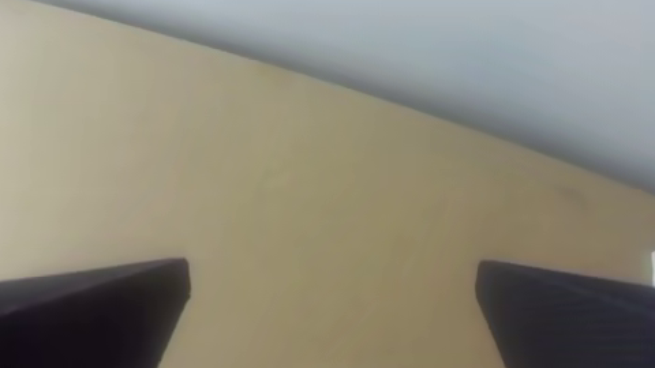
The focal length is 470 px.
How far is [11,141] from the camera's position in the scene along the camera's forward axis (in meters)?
0.381

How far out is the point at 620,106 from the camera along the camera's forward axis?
1.452ft

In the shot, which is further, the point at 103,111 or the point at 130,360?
the point at 103,111

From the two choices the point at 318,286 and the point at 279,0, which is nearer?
the point at 318,286

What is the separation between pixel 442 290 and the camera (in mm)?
316

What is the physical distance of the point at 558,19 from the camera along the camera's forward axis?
41.4cm

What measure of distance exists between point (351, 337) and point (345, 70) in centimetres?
37.0

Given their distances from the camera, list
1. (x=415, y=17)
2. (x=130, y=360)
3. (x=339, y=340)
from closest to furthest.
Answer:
1. (x=130, y=360)
2. (x=339, y=340)
3. (x=415, y=17)

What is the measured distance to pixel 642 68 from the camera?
1.320 feet

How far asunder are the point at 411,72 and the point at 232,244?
1.038 ft

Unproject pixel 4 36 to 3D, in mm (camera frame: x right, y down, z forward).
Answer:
(-439, -191, 501)

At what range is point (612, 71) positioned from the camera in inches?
16.58

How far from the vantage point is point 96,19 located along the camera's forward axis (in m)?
0.526

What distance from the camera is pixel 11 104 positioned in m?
0.414

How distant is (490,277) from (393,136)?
1.042ft

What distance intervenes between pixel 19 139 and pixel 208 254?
0.239m

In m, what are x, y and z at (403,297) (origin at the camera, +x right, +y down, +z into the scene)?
(0.051, 0.078, 0.311)

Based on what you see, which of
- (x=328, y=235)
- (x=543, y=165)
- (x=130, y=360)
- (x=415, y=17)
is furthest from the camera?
(x=415, y=17)

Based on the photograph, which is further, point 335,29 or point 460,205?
point 335,29

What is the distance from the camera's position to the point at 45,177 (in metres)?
0.356

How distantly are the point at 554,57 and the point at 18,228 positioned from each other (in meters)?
0.535

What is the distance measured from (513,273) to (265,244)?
0.257 meters

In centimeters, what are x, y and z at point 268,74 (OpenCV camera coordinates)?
(-6.0, -11.1, 46.3)
